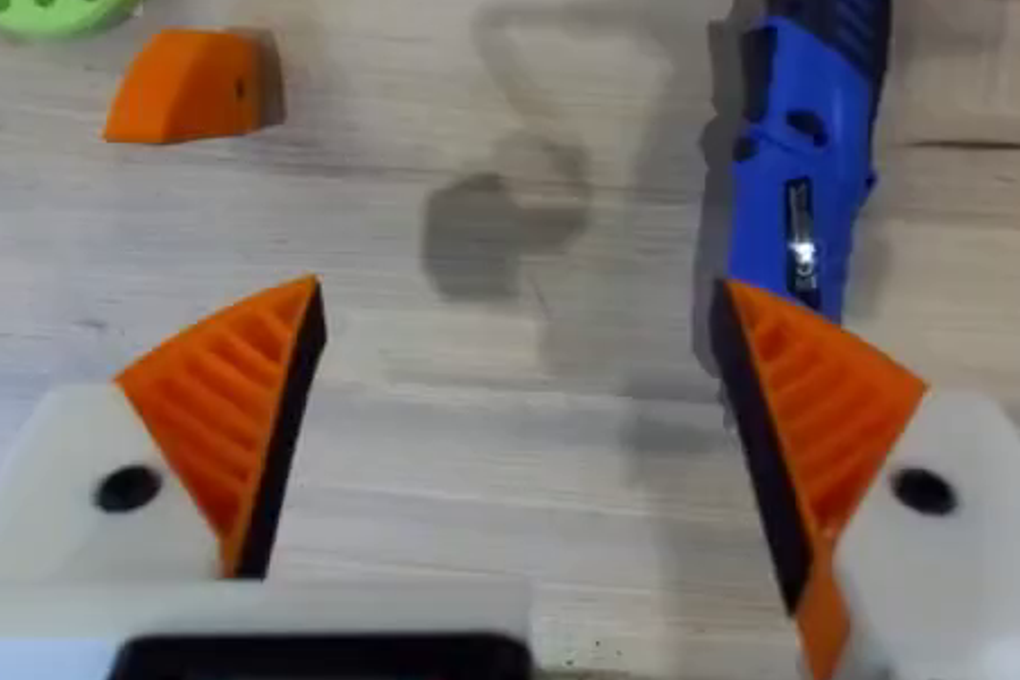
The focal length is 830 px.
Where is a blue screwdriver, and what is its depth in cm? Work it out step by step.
Location: (821, 98)
Opposite edges: (746, 87), (879, 102)
Size in pixels = sqrt((879 - 746)^2 + (102 - 87)^2) = 134 px
Physical size ≈ 4.8 cm
Depth = focal length * physical size / size in pixels = 830 * 4.8 / 134 = 29.7 cm
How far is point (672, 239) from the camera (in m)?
0.356
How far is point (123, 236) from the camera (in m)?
0.368
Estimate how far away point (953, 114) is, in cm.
33.9
